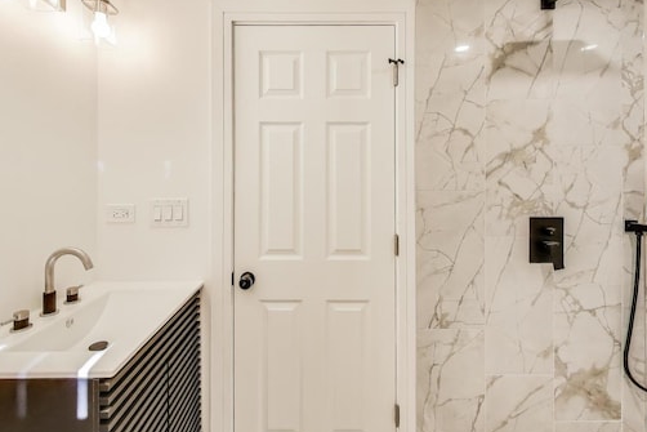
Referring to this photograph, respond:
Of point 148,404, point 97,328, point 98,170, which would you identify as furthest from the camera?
point 98,170

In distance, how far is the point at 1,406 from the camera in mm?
899

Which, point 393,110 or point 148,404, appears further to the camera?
point 393,110

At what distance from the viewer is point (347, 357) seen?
5.96 ft

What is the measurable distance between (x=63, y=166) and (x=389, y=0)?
1.63 metres

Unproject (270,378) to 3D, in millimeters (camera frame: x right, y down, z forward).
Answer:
(-260, 782, 1805)

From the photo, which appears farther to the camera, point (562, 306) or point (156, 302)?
point (562, 306)

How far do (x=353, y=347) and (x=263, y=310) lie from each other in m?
0.47

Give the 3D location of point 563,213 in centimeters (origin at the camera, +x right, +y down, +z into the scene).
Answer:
(113, -1, 183)

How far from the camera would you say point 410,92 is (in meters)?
1.80

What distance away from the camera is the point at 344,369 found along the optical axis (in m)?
1.82

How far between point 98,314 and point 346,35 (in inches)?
65.0

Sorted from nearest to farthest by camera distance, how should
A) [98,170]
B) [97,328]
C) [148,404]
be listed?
[148,404] → [97,328] → [98,170]

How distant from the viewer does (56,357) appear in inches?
37.9

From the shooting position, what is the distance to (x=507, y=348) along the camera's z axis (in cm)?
183

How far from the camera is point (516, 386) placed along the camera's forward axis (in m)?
1.83

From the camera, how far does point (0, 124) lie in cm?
122

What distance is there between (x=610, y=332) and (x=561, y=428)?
52 centimetres

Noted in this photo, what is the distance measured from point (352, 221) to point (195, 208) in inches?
29.9

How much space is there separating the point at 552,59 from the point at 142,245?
84.0 inches

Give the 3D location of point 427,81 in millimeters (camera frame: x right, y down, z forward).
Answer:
(484, -629, 1809)

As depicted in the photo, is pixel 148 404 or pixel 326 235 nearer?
pixel 148 404

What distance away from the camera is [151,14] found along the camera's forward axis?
1.77 m
